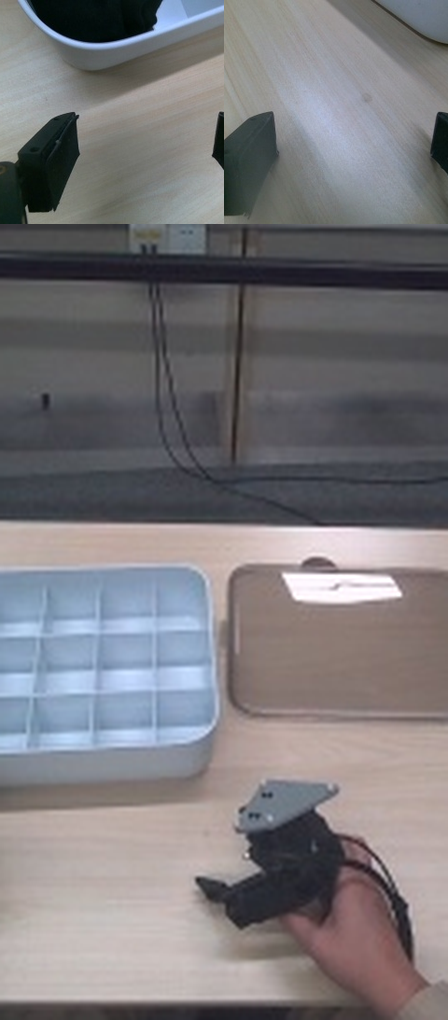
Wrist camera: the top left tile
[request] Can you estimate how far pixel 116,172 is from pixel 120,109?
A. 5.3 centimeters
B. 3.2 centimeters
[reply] A. 5.3 centimeters
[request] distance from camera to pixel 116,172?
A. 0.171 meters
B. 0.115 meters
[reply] A. 0.171 meters
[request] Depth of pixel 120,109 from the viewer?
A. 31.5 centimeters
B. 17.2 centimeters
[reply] B. 17.2 centimeters
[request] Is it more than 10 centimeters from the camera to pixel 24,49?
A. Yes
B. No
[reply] A. Yes
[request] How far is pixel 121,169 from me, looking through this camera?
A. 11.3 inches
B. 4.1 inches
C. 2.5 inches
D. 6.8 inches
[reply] D. 6.8 inches
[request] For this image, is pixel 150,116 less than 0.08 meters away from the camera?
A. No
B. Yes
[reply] A. No
